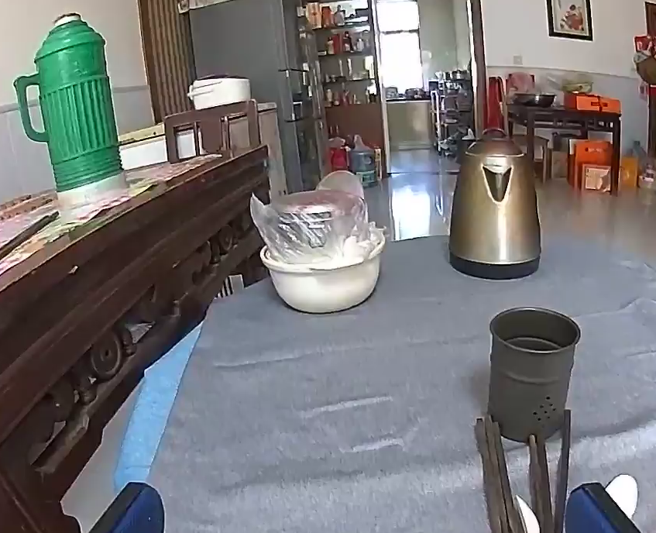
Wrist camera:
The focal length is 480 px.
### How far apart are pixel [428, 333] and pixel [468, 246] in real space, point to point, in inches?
8.4 inches

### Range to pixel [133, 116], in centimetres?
231.2 centimetres

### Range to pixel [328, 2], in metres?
4.344 metres

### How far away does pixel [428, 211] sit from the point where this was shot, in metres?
3.394 metres

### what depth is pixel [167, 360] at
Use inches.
23.2 inches

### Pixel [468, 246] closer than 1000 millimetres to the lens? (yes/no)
Yes

